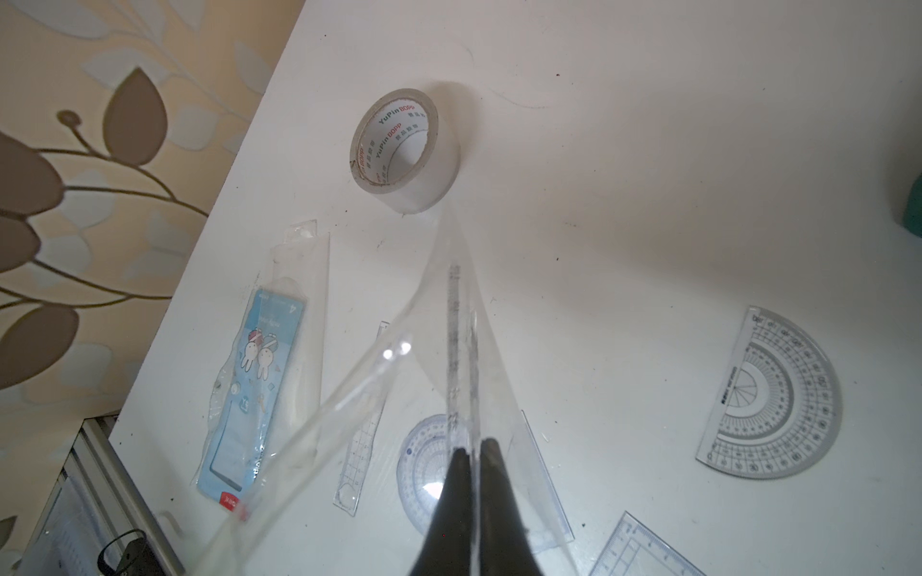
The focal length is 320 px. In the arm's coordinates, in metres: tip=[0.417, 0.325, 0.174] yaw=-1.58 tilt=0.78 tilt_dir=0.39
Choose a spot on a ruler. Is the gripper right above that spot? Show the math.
Ruler: at (635, 553)
Spot straight below the gripper: (548, 407)
Offset right in the picture ~ 0.050 m
Offset up in the picture ~ -0.080 m
Picture right, in the arm's axes = (cos(yaw), sin(yaw)) = (cos(-1.58), sin(-1.58)) = (-0.009, -1.000)
Picture up, in the arm's axes = (-sin(yaw), cos(yaw)) = (1.000, -0.009)
Move = offset right * picture right + offset up * picture up = 0.050 * (-0.009, -1.000) + (-0.080) * (1.000, -0.009) = (-0.080, -0.049) m
Goal = tip + move = (0.417, 0.325) + (-0.080, -0.049) = (0.337, 0.276) m
Distance to move = sqrt((-0.080)**2 + (-0.049)**2) = 0.094 m
Lined up (within 0.02 m)? 0.094 >= 0.02, so no
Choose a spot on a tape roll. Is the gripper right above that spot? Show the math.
Tape roll: at (405, 145)
Spot straight below the gripper: (548, 407)
Offset right in the picture ~ -0.139 m
Offset up in the picture ~ 0.244 m
Picture right, in the arm's axes = (cos(yaw), sin(yaw)) = (cos(-1.58), sin(-1.58)) = (-0.009, -1.000)
Picture up, in the arm's axes = (-sin(yaw), cos(yaw)) = (1.000, -0.009)
Move = offset right * picture right + offset up * picture up = -0.139 * (-0.009, -1.000) + 0.244 * (1.000, -0.009) = (0.245, 0.137) m
Goal = tip + move = (0.417, 0.325) + (0.245, 0.137) = (0.662, 0.462) m
Distance to move = sqrt(0.245**2 + 0.137**2) = 0.281 m
Lined up (within 0.02 m)? 0.281 >= 0.02, so no
